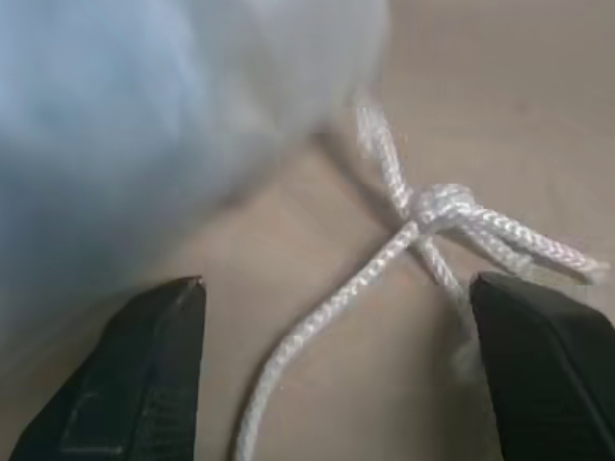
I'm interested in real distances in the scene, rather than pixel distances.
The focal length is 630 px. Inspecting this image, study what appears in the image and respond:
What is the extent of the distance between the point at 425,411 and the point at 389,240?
0.099ft

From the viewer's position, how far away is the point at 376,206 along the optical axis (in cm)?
11.5

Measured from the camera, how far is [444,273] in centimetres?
10.8

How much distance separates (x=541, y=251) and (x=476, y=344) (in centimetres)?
2.0

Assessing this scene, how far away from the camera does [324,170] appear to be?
0.116 m

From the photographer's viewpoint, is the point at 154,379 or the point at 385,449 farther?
the point at 385,449

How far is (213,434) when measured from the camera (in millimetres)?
92

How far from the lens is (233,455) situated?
0.294 feet

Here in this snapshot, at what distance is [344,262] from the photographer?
4.30 inches

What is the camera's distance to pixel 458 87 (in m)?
0.124

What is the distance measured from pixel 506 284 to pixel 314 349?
3.2 cm

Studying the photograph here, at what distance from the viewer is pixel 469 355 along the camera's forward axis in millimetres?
103

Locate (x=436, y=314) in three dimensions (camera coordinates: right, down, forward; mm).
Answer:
(22, 14, 106)

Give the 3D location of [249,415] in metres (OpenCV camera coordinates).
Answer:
(-0.009, 0.028, 0.091)

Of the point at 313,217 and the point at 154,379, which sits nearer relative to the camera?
the point at 154,379

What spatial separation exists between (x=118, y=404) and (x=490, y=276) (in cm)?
6.5

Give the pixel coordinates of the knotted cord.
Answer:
(439, 211)
